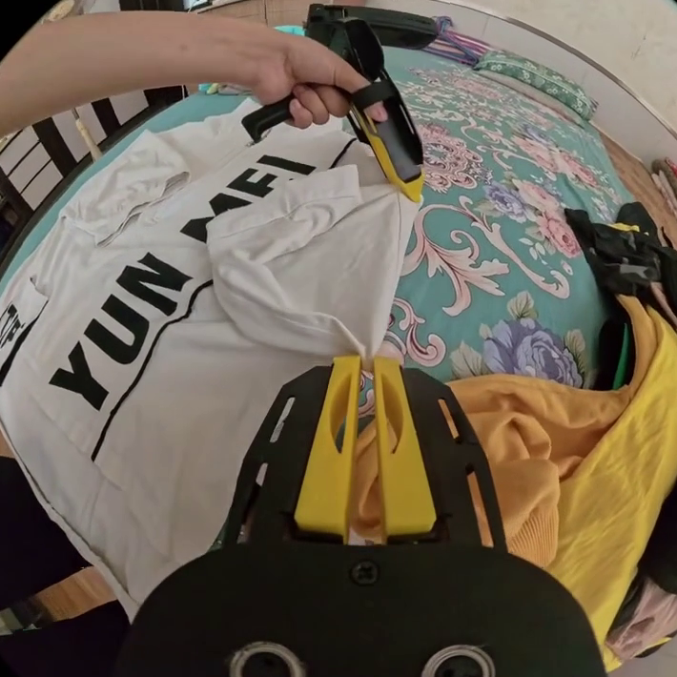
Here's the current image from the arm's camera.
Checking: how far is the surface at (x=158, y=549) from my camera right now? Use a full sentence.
Relative to the camera, the surface at (x=158, y=549) sits at a depth of 125 millimetres.

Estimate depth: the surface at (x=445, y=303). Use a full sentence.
The picture puts the surface at (x=445, y=303) at a depth of 215 millimetres.

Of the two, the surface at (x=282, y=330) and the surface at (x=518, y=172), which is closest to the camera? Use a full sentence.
In this photo, of the surface at (x=282, y=330) and the surface at (x=518, y=172), the one closer to the camera is the surface at (x=282, y=330).

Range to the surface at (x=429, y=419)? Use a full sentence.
The surface at (x=429, y=419) lies at roughly 81 millimetres from the camera.

